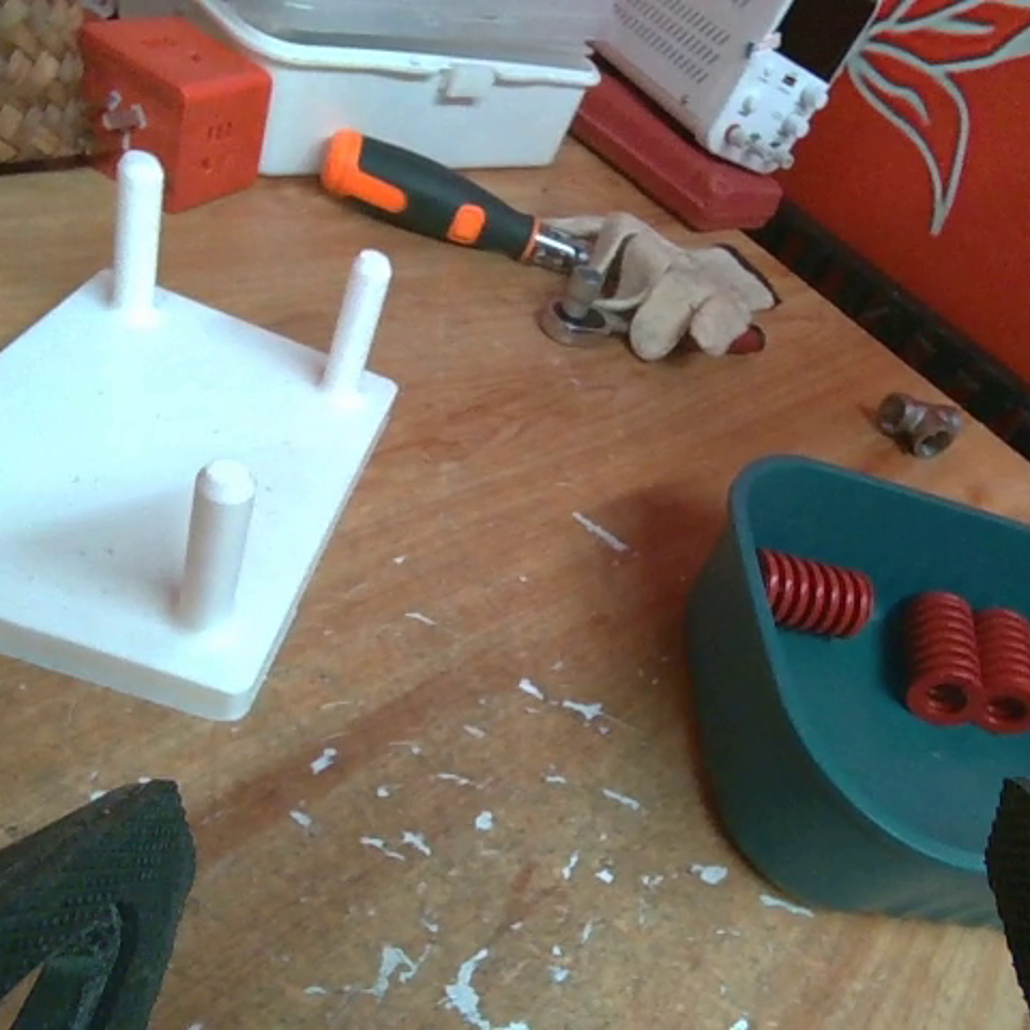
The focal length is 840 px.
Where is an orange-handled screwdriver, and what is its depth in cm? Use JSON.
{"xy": [402, 187], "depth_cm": 43.7}
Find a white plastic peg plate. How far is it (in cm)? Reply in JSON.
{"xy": [149, 430], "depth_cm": 27.4}
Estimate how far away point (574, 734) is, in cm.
27.8
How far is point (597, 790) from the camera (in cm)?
26.7
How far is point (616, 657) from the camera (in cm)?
31.0
